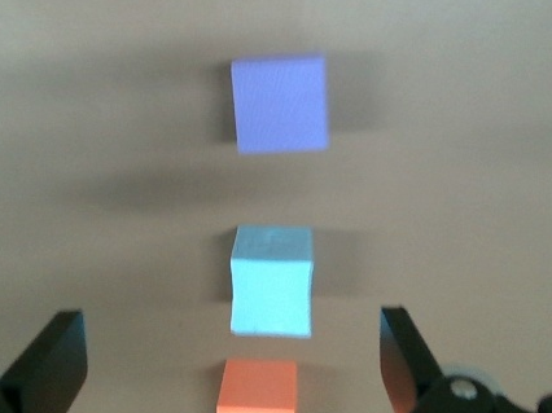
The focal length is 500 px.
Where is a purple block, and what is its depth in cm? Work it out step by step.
Pixel: (279, 104)
Edge pixels: (234, 108), (327, 102)
Size in pixels = sqrt((327 - 234)**2 + (108 - 102)**2) = 93 px
Real size ~ 6.2 cm
Distance = focal length * real size / size in pixels = 500 * 6.2 / 93 = 33.3 cm
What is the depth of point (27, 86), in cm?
39.7
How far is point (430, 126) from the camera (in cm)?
38.6
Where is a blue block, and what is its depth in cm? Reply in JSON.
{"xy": [274, 279], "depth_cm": 35.9}
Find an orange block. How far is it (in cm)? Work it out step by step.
Pixel: (257, 400)
Edge pixels: (218, 401), (297, 401)
Size in pixels = 297 - 218 = 79 px
Real size ~ 6.4 cm
Distance = focal length * real size / size in pixels = 500 * 6.4 / 79 = 40.5 cm
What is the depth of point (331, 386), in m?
0.45
